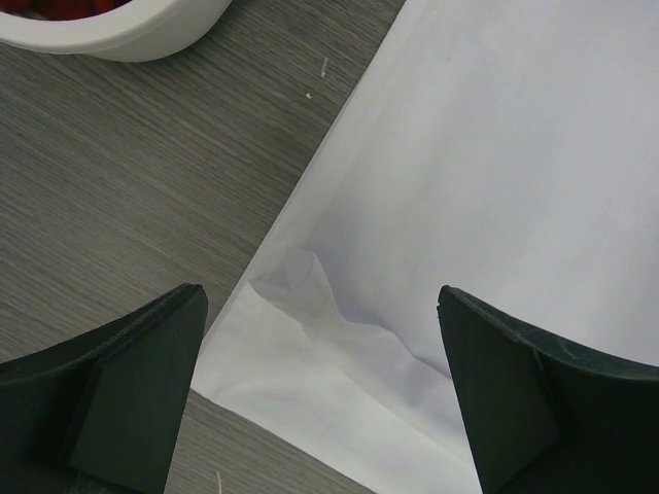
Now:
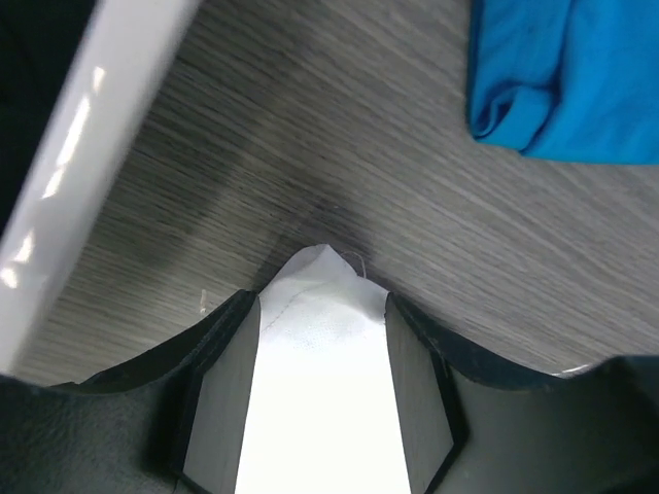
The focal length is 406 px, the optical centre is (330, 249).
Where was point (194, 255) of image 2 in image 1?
[323, 30]
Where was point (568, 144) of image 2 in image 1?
out of view
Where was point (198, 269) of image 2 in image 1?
[324, 40]
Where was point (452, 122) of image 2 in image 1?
out of view
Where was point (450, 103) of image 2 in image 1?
out of view
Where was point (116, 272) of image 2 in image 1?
[271, 37]
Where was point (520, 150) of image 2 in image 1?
out of view
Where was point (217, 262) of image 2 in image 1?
[338, 37]
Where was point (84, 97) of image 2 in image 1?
out of view
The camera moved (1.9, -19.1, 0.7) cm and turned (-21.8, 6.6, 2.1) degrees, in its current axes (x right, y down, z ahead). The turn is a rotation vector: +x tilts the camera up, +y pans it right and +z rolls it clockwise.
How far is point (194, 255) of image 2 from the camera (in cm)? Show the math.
Match in image 1: (323, 30)
Lens distortion: small
With the camera's turn undone = (323, 30) rotated by (21.8, -6.6, -2.1) degrees = (249, -241)
Parallax in y = -241 - 255 = -496 px
Pixels from centre = -241 - 249 = -490 px
Depth = (focal length · move down - pixels from centre · move ahead) / parallax = (406 · (-19.1) - (-490) · 0.7) / (-496) = (-7754.6 - (-343)) / (-496) = -7411.6 / (-496) = 14.9 cm
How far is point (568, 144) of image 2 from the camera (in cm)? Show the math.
Match in image 1: out of view, so can't triangulate
Depth ≈ 14.0 cm
